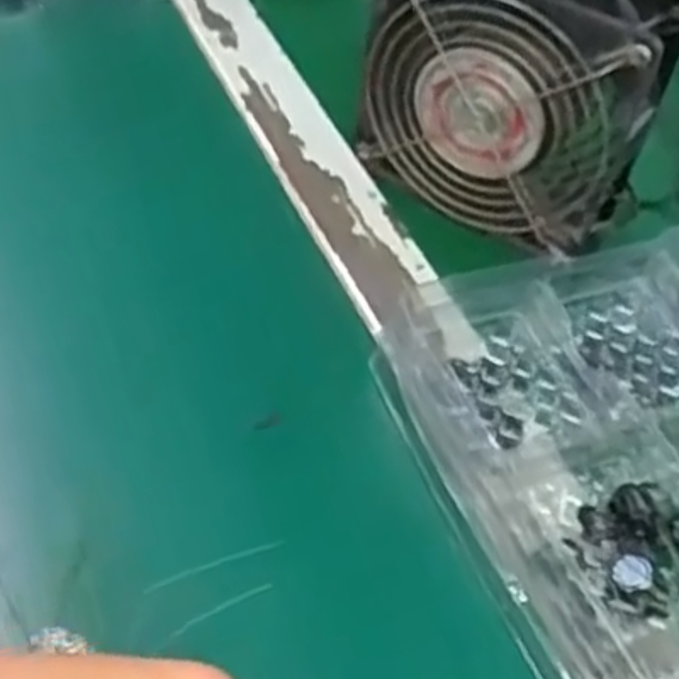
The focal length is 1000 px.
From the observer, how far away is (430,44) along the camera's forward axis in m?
0.442

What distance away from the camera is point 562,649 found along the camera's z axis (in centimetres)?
34.8

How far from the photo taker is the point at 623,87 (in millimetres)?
407

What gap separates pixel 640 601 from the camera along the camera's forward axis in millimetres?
335

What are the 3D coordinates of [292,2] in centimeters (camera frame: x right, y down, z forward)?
(-3.1, -20.2, 61.2)

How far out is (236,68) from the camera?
0.536 metres

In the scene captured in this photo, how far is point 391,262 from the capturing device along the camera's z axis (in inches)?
17.95

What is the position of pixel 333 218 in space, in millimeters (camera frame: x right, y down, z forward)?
(-5, -55, 468)

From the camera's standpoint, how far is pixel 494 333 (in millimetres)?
402

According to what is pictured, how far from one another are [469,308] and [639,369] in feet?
0.228

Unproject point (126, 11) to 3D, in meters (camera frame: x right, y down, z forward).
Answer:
(-0.123, -0.188, 0.567)

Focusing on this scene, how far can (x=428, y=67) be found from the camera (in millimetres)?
449

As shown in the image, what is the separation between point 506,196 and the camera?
1.519ft
